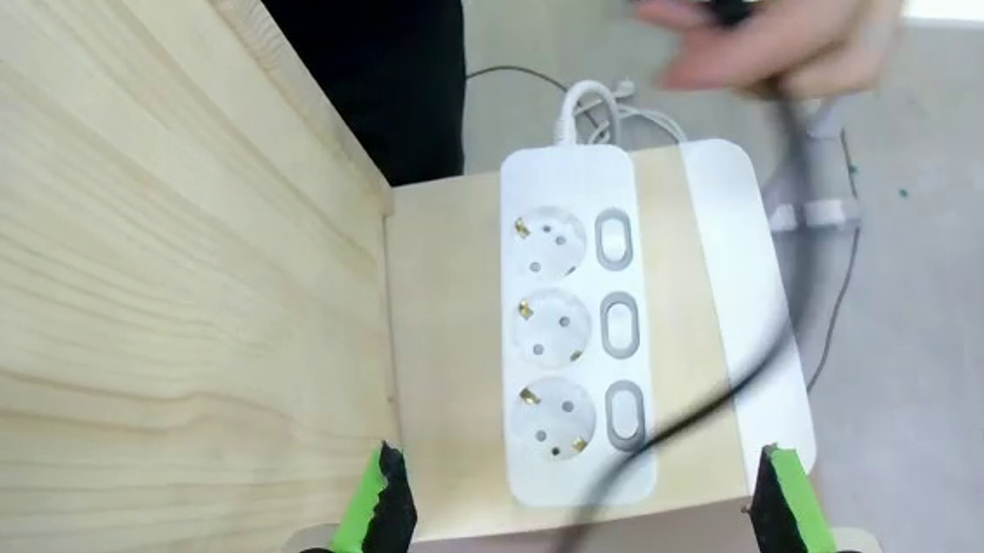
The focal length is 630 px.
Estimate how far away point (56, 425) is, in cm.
8.7
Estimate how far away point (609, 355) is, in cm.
28.4
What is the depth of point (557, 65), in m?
1.476
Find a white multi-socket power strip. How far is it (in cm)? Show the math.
Position in the image: (578, 385)
Opposite edges: (573, 146), (579, 499)
Span in the image = √((579 − 573)² + (499 − 146)²) = 353 px
True span ≈ 16.8 cm
Depth = focal length × true span / span in the image = 630 × 16.8 / 353 = 30.0 cm
